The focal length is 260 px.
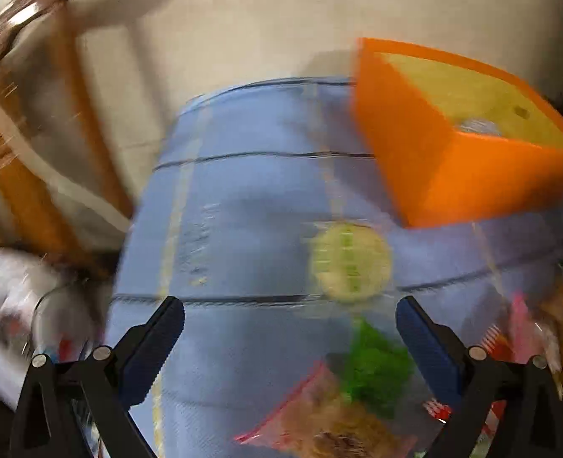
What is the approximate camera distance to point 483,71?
0.817ft

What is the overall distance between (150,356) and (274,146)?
0.824 ft

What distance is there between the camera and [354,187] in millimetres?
246

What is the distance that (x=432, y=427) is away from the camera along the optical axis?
124 millimetres

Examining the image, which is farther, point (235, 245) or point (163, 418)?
point (235, 245)

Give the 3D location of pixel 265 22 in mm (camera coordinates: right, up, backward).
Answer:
(-25, 284, -273)

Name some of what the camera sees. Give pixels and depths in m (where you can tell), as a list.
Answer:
- green packet (373, 366): 0.140 m
- orange bin (461, 152): 0.138 m
- red-edged packet (330, 433): 0.118 m
- wooden chair (29, 126)
- blue cloth (242, 218): 0.233 m
- round green-yellow snack (350, 263): 0.179 m

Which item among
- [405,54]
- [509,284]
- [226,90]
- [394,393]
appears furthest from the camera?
[226,90]

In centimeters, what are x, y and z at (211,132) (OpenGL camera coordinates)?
(-8.9, 12.2, -30.4)

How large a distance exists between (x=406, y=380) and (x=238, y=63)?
42.4 cm

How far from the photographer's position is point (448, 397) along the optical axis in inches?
2.15

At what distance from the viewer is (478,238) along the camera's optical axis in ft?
0.672

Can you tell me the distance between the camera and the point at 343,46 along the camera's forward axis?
30.0 cm

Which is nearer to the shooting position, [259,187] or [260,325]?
[260,325]

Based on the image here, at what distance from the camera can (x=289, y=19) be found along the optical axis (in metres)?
0.270

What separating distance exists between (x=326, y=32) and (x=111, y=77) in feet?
1.157

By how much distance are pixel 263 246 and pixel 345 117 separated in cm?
20.6

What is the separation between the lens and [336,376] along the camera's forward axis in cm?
15.5
